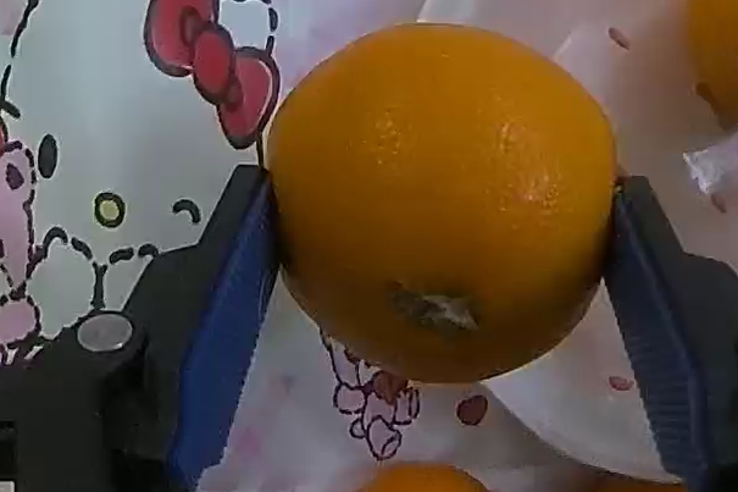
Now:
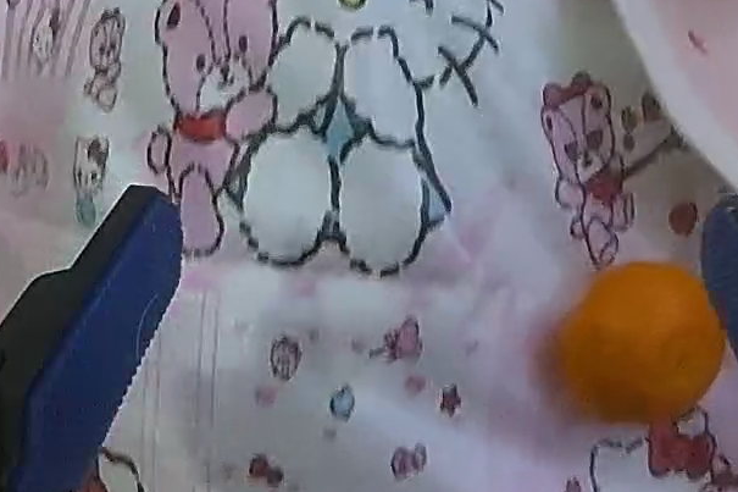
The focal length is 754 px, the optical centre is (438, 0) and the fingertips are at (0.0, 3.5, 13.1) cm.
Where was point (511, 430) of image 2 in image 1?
out of view
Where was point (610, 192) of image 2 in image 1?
[394, 390]
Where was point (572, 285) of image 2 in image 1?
[354, 476]
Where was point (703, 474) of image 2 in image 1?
out of view
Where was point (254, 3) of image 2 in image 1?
[8, 202]
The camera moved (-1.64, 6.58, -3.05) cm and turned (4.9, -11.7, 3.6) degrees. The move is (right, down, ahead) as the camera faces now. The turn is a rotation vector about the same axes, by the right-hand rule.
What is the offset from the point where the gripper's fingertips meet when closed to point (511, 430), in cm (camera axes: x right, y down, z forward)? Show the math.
Same point in image 1: out of view, so can't triangulate
Depth by eye ≈ 17.1 cm
Right of the camera ≈ 1.9 cm
Down from the camera ≈ 11.1 cm
From the fingertips = (right, down, depth) - fingertips = (1.9, 11.1, 17.1) - (0.0, 3.5, 13.1) = (1.9, 7.6, 4.0) cm
Would closing now pinch that exact spot? no
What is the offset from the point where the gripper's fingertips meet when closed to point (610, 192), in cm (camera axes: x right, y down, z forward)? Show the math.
Same point in image 1: (394, 390)
Lens distortion: too large to triangulate
Depth by eye ≈ 20.1 cm
Right of the camera ≈ 4.8 cm
Down from the camera ≈ 5.3 cm
From the fingertips = (right, down, depth) - fingertips = (4.8, 5.3, 20.1) - (0.0, 3.5, 13.1) = (4.8, 1.8, 7.0) cm
Would closing now pinch that exact spot? no
